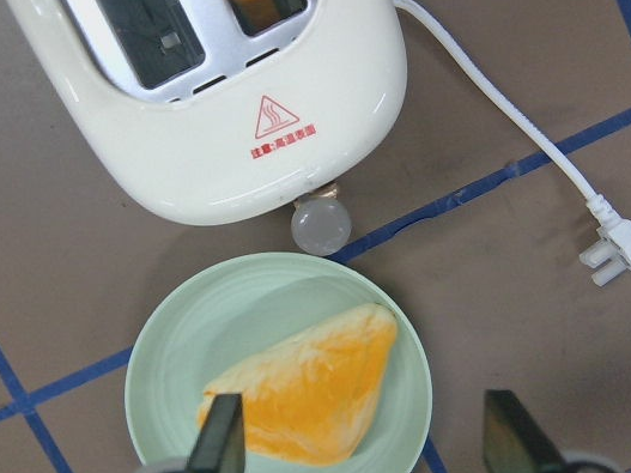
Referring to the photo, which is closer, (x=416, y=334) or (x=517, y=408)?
(x=517, y=408)

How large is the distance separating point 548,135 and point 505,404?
0.258m

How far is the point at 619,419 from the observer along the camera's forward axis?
38.9 centimetres

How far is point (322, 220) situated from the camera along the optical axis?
22.4 centimetres

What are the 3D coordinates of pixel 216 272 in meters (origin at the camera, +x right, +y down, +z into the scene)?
(-0.062, 0.022, 0.348)

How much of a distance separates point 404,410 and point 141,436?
17.7cm

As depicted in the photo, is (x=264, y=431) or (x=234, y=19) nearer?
(x=234, y=19)

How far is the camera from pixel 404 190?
0.362m

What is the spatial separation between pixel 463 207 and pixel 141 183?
0.738ft

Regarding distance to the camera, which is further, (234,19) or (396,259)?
(396,259)

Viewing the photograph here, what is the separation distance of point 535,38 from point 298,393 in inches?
10.49

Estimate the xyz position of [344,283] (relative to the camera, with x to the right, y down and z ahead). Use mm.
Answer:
(19, 31, 364)

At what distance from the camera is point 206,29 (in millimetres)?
202

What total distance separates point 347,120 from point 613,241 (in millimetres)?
233

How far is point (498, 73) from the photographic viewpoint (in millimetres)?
347

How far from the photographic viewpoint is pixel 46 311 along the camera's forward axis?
1.237ft

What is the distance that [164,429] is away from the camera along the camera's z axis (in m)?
0.385

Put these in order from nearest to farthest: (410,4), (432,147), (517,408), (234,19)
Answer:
(517,408) < (234,19) < (410,4) < (432,147)

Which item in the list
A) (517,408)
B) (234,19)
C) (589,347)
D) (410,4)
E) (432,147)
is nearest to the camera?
(517,408)

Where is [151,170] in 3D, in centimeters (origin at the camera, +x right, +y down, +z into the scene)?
(-6.1, -2.5, 20.7)

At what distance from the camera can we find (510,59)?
0.345 meters

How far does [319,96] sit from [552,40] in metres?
0.218

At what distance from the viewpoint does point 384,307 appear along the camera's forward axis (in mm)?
357
